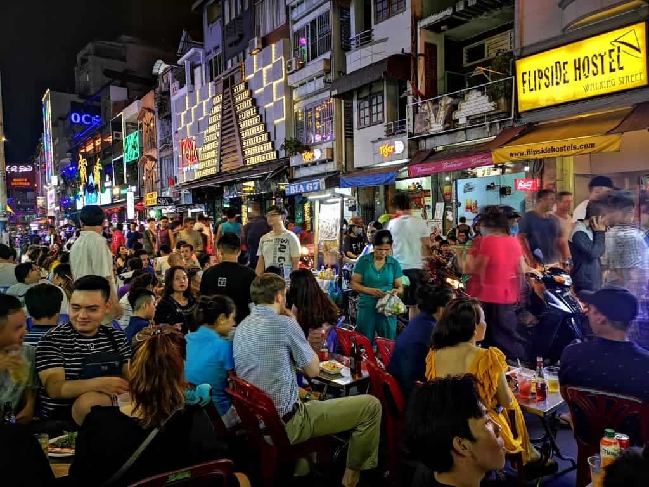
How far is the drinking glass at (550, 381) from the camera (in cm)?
411.7
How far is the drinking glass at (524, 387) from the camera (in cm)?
400.4
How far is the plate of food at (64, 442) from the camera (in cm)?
302.9
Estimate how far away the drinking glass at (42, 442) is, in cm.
294.3
